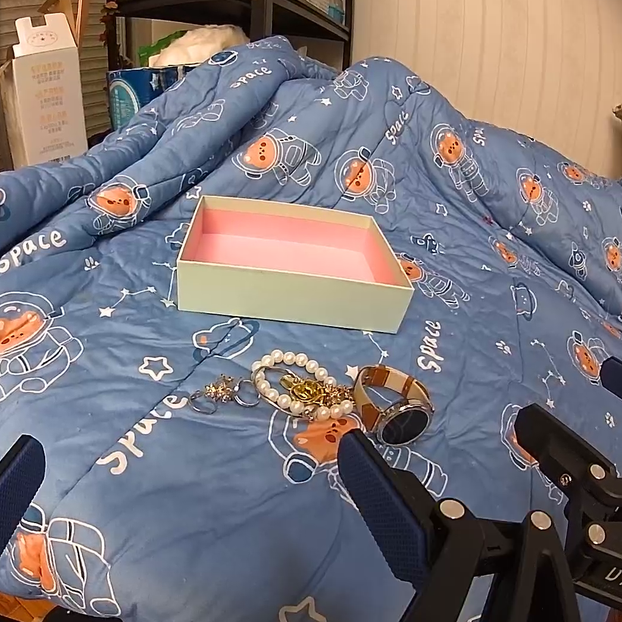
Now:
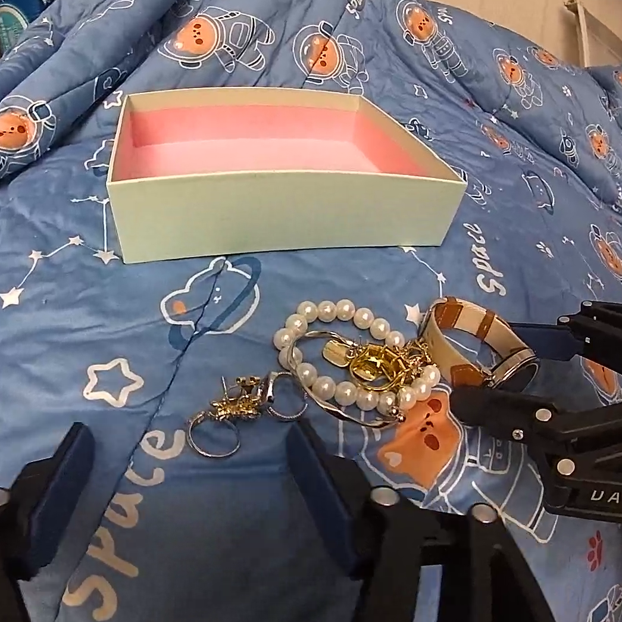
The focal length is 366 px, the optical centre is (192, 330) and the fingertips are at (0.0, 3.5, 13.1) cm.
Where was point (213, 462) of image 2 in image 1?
[199, 416]
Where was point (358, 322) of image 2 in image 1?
[307, 368]
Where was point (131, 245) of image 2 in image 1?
[184, 300]
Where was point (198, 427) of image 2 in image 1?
[196, 398]
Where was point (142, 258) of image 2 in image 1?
[189, 308]
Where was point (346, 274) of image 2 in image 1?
[313, 342]
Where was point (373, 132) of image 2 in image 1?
[374, 247]
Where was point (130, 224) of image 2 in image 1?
[186, 287]
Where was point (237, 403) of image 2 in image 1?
[219, 389]
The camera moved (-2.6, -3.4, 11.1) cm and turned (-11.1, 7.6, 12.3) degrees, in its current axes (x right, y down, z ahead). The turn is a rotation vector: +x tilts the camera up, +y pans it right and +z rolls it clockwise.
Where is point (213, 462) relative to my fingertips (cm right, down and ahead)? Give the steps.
Match in image 1: (199, 416)
Lens distortion: small
Without the rotation = (199, 416) rotated by (11.1, -7.6, -12.3) degrees = (161, 346)
Disparity in y = 346 - 462 = -116 px
Pixels from centre = 346 - 330 = 16 px
Depth = (focal length * move down - pixels from centre * move ahead) / disparity = (366 * (-3.4) - 16 * 11.1) / (-116) = (-1244.4 - 177.6) / (-116) = -1422 / (-116) = 12.3 cm
Right of the camera ~ 0.7 cm
Down from the camera ~ 4.6 cm
From the fingertips = (right, down, depth) - fingertips = (0.7, 4.6, 12.3) - (0.0, 3.5, 13.1) = (0.7, 1.1, -0.8) cm
Between the fingers? yes
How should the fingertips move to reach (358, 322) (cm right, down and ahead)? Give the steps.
Match in image 1: (307, 368)
Lens distortion: significant, but it mostly cancels in the depth
Without the rotation = (307, 368) rotated by (11.1, -7.6, -12.3) degrees = (254, 278)
Disparity in x = 254 - 358 = -104 px
Pixels from centre = 254 - 192 = 62 px
Depth = (focal length * move right - pixels from centre * move ahead) / disparity = (366 * (-2.6) - 62 * 11.1) / (-104) = (-951.6 - 688.2) / (-104) = -1639.8 / (-104) = 15.8 cm
Right of the camera ~ 7.7 cm
Down from the camera ~ -0.3 cm
From the fingertips = (right, down, depth) - fingertips = (7.7, -0.3, 15.8) - (0.0, 3.5, 13.1) = (7.7, -3.8, 2.7) cm
Between the fingers? no
